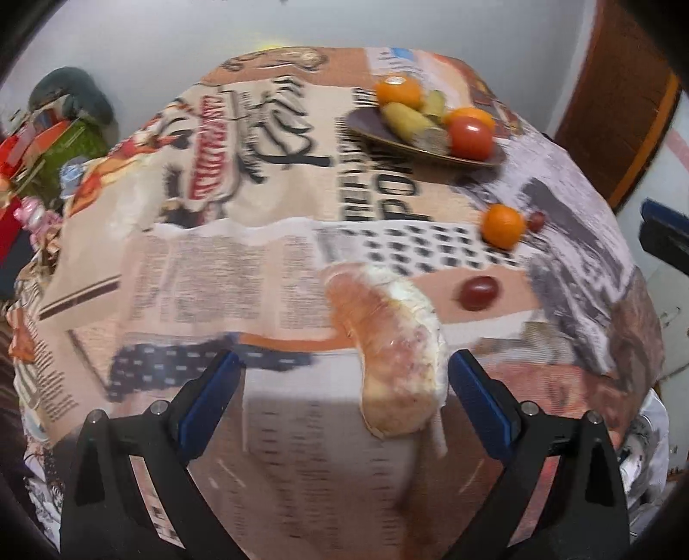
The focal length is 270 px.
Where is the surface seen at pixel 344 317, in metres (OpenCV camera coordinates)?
(0.000, 0.022, 0.149)

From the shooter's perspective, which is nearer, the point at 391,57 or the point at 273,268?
the point at 273,268

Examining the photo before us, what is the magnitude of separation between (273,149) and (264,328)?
0.637ft

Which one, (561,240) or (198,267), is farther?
(561,240)

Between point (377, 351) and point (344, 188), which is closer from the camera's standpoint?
point (377, 351)

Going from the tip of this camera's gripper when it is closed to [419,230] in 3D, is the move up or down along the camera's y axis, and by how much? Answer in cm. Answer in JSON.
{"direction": "up", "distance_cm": 7.0}

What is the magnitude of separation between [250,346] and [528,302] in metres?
0.183

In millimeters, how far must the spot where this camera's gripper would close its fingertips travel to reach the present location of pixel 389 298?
34

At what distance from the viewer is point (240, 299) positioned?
5.94 inches

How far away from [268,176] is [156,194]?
114 mm

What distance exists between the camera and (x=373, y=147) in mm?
253

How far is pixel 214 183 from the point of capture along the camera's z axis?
0.219 metres

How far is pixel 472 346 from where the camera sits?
0.467ft

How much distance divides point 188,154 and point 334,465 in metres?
0.296

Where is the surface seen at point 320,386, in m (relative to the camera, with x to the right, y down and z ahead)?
(-0.012, 0.054, 0.123)

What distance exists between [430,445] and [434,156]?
0.690 feet

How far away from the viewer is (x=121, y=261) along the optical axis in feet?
0.577

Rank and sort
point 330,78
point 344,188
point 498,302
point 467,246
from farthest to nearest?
point 330,78, point 344,188, point 467,246, point 498,302

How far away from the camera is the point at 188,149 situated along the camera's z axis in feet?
0.741

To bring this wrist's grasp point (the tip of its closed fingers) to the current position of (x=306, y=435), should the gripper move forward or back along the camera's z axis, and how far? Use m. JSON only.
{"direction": "back", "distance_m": 0.026}

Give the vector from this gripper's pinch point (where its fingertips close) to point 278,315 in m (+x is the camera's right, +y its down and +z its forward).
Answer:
(-0.038, -0.013, 0.019)

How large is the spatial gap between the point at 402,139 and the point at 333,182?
0.100 m

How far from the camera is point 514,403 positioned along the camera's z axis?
0.216 ft

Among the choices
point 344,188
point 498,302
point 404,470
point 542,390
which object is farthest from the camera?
point 344,188

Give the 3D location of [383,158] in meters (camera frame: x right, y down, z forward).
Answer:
(0.038, -0.118, 0.243)

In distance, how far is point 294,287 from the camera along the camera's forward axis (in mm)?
163

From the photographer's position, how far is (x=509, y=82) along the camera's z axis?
1133mm
